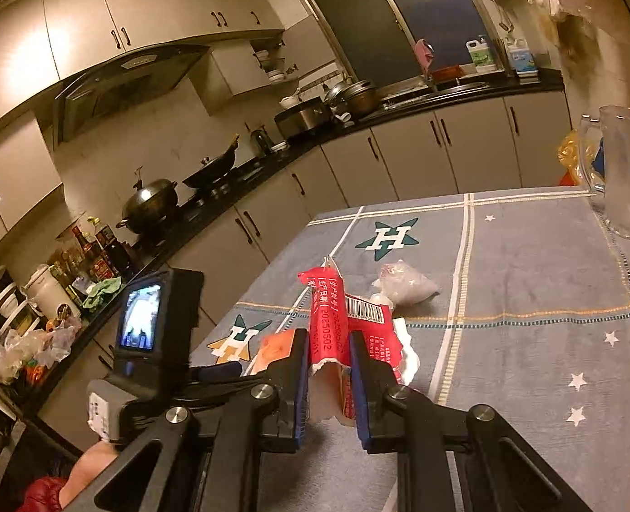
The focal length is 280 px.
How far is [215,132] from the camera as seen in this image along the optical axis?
1652mm

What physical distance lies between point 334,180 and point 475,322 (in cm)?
157.5

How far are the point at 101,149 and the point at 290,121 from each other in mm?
1135

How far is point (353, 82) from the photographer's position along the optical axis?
1.758 metres

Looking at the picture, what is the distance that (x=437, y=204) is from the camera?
0.438m

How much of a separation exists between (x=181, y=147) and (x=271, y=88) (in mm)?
849

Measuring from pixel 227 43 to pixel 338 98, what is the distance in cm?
86.8

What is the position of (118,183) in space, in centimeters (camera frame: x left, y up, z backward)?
(104.5, 39.0, -117.9)

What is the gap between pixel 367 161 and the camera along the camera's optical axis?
1.530 metres

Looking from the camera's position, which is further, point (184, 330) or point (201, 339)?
point (201, 339)

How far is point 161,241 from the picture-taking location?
3.355 ft

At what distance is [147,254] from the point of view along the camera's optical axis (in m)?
0.963

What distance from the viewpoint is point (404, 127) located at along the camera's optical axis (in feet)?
4.211

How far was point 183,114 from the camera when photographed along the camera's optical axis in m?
1.465

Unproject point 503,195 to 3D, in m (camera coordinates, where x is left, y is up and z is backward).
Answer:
(-0.302, 0.101, -0.369)

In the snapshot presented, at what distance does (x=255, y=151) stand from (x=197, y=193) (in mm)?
620

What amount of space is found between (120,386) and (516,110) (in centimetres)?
150.7

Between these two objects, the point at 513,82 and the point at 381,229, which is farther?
the point at 513,82

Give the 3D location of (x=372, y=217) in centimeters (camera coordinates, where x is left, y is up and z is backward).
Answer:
(-10.5, 7.0, -49.9)

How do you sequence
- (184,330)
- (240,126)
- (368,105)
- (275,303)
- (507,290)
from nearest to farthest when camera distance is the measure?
(184,330), (507,290), (275,303), (368,105), (240,126)

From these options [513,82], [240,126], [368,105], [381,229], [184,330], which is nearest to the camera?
[184,330]

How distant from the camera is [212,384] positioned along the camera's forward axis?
165 mm

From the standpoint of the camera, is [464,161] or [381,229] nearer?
[381,229]
